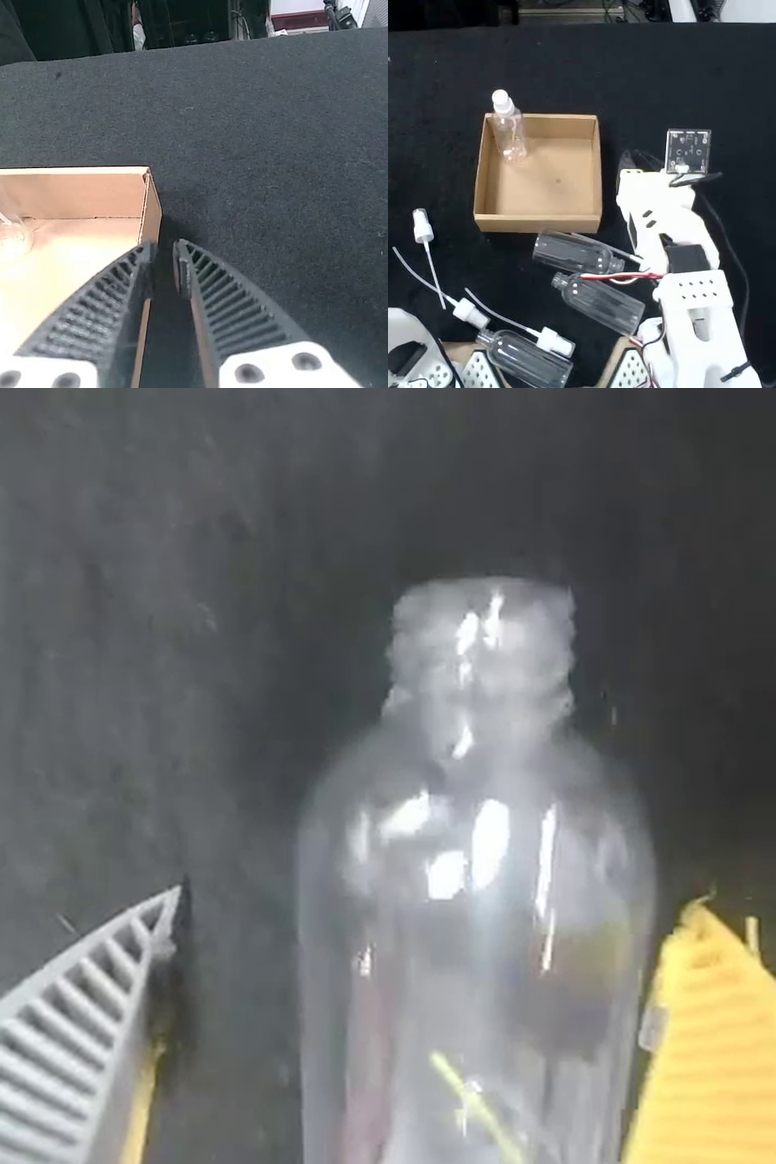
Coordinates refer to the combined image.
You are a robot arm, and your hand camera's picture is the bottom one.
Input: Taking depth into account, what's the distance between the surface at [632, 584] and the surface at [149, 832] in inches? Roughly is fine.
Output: 3 inches
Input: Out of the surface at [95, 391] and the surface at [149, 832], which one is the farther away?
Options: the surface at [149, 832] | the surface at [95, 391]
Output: the surface at [149, 832]
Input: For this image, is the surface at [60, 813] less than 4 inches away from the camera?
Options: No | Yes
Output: No
